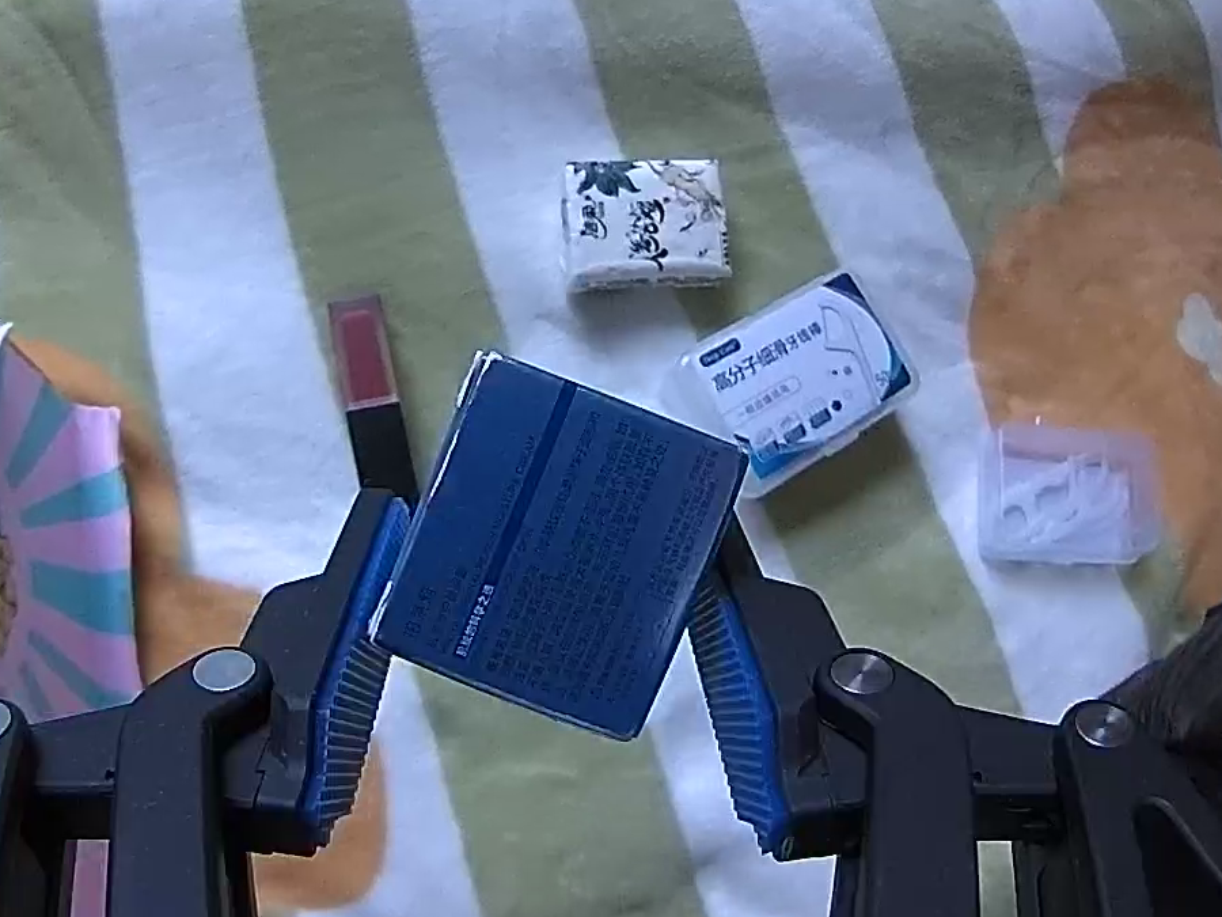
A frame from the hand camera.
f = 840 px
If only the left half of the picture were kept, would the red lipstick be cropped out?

No

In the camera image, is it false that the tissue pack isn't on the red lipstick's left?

No

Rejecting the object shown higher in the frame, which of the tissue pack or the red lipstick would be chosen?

The red lipstick

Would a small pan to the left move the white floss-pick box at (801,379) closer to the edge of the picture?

Yes

